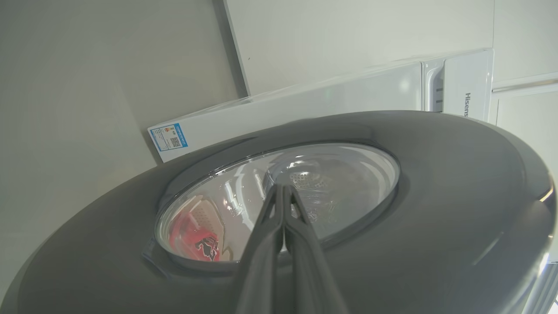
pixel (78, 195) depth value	46.0 centimetres.
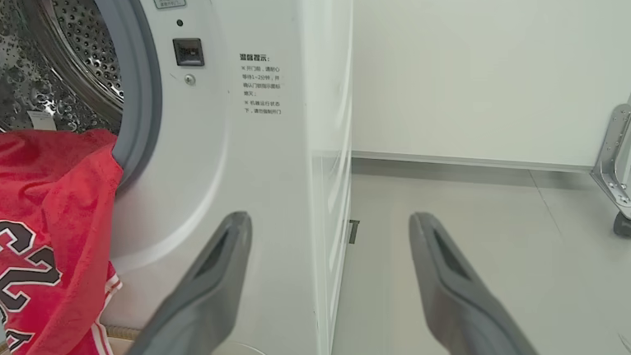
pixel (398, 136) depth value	98.8 centimetres.
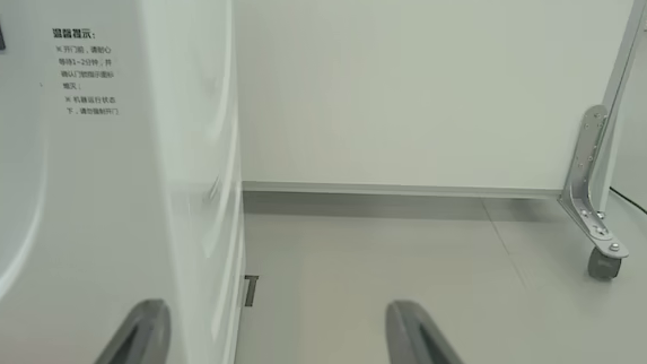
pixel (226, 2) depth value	66.4 centimetres.
